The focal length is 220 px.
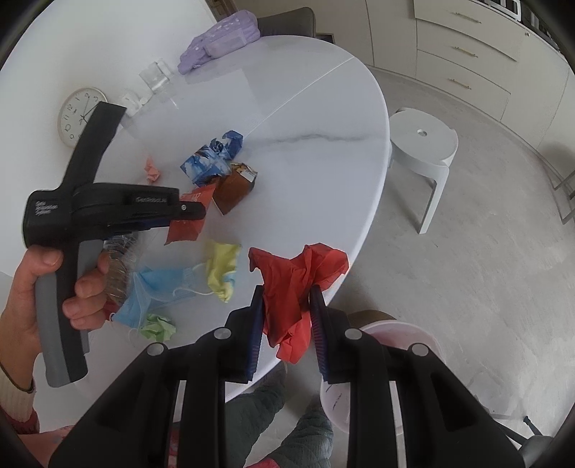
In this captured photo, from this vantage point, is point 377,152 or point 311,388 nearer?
point 377,152

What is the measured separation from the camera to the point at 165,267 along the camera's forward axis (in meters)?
0.265

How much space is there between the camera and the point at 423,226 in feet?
2.757

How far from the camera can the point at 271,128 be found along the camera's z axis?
0.308 meters

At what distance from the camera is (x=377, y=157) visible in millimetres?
239

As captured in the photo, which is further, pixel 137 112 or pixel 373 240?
pixel 373 240

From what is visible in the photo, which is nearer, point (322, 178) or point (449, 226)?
point (322, 178)

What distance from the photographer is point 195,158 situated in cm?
26.8

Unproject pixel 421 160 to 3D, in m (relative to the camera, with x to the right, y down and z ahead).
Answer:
(0.416, -0.240, 0.566)

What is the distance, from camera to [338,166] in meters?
0.247

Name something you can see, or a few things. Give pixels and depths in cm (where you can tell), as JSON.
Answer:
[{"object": "blue face mask", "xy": [157, 292], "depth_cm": 22.2}, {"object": "pink bin", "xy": [406, 338]}, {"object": "glass", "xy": [156, 73]}, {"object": "white stool", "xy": [420, 151], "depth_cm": 57.4}, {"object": "yellow wrapper", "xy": [221, 270], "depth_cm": 21.5}, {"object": "purple pouch", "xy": [219, 34]}]

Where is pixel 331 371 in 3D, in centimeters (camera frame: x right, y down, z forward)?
(1.5, 4.5, 6.5)

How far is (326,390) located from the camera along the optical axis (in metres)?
0.358

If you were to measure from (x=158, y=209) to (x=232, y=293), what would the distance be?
0.119m

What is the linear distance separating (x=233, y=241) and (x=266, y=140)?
0.156 m

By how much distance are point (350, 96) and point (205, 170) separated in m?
0.252

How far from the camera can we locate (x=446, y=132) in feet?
1.879

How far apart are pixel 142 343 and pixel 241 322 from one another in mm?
256
